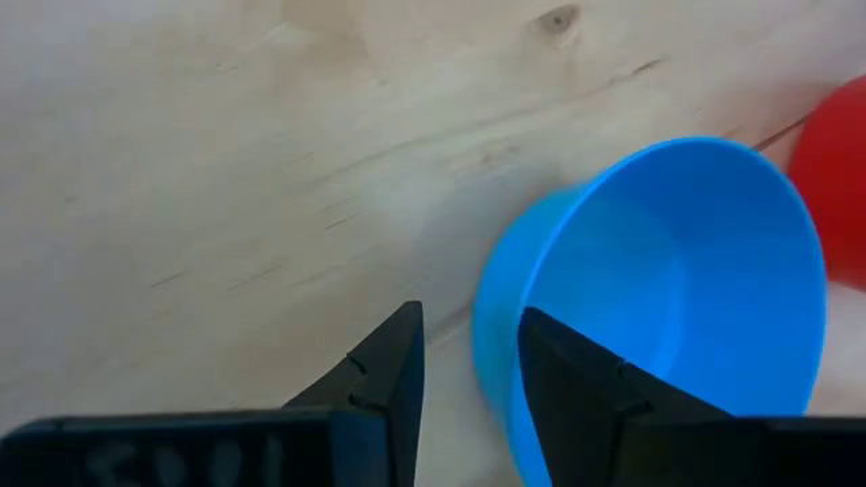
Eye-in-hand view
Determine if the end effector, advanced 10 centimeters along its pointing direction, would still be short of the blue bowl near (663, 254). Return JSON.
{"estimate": false}
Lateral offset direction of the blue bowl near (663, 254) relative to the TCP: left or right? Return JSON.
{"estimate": "right"}
